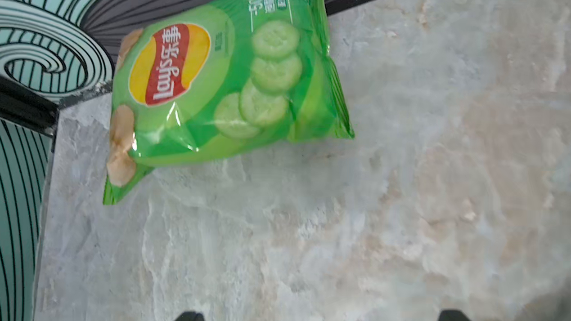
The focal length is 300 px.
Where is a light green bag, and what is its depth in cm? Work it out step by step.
Location: (221, 84)
Opposite edges: (113, 113), (330, 53)
Size in the image = sqrt((330 - 113)^2 + (113 - 53)^2) = 225 px
Physical size ≈ 17.7 cm
Depth = focal length * physical size / size in the image = 300 * 17.7 / 225 = 23.6 cm
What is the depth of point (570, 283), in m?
0.199
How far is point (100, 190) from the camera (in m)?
0.302
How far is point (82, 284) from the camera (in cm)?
27.4
